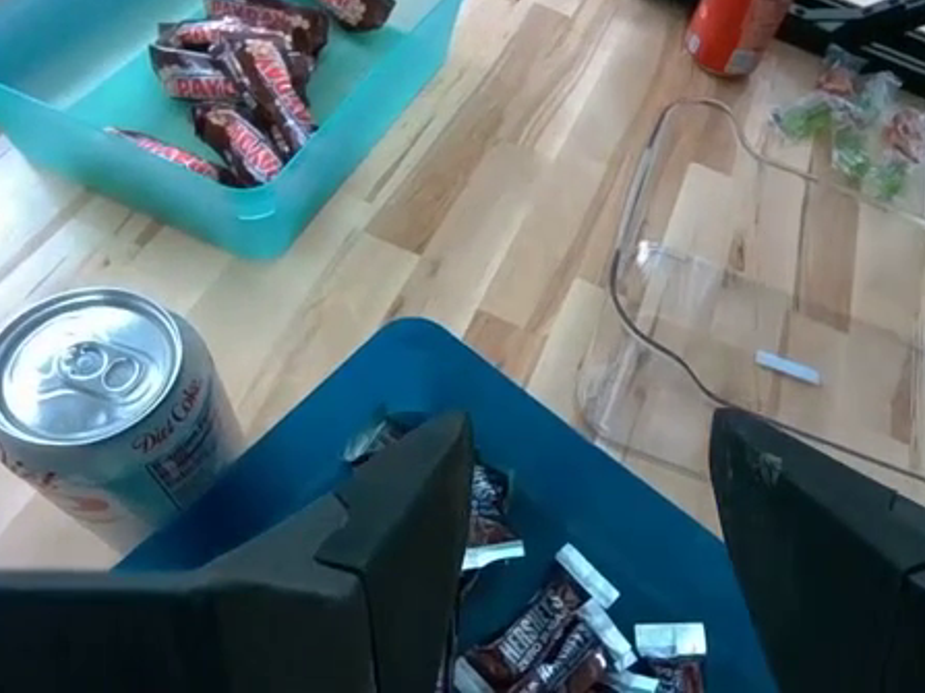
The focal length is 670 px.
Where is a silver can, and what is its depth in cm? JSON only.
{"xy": [108, 416], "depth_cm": 19.6}
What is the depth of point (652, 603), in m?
0.310
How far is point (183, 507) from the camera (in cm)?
24.1
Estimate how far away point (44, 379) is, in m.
0.197
